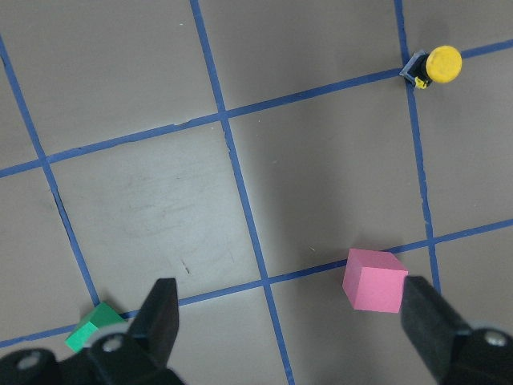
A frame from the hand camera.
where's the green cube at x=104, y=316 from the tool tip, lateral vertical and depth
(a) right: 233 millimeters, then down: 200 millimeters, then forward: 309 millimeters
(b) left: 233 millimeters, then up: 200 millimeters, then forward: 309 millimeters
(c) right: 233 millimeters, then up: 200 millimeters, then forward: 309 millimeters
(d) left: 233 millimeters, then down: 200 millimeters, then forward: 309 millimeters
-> d
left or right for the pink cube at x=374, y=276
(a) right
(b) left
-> a
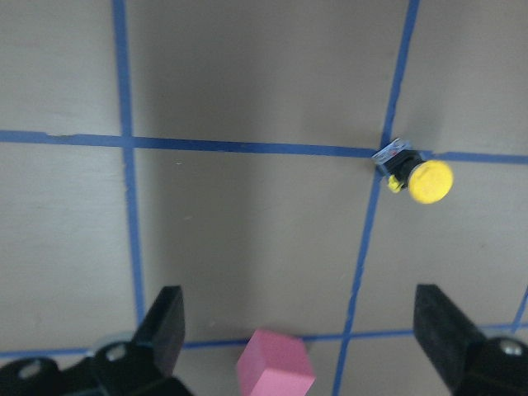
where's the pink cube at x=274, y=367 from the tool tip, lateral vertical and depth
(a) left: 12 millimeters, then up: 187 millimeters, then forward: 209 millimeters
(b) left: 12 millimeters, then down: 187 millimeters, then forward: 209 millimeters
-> b
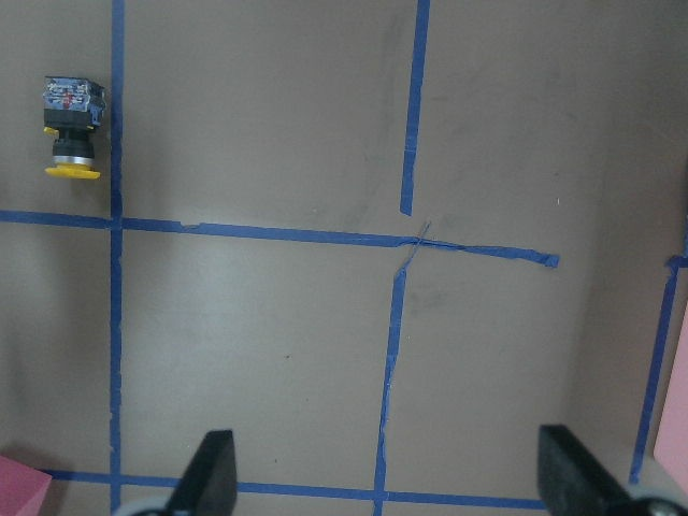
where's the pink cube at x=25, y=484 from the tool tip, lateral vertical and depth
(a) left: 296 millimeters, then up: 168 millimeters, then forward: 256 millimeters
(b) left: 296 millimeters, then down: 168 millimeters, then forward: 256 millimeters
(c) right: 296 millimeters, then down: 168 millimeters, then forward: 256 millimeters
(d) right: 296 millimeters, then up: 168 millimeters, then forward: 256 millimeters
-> b
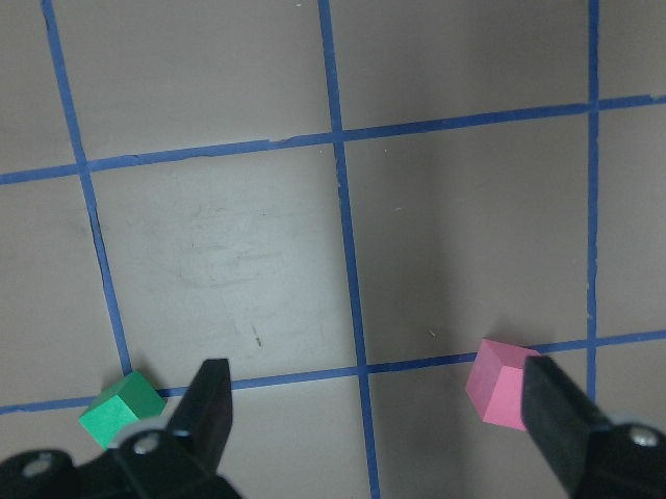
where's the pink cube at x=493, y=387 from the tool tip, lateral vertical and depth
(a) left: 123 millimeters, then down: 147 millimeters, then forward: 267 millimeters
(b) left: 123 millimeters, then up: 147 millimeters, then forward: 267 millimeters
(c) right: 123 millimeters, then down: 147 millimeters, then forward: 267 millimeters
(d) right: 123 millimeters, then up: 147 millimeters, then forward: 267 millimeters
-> c
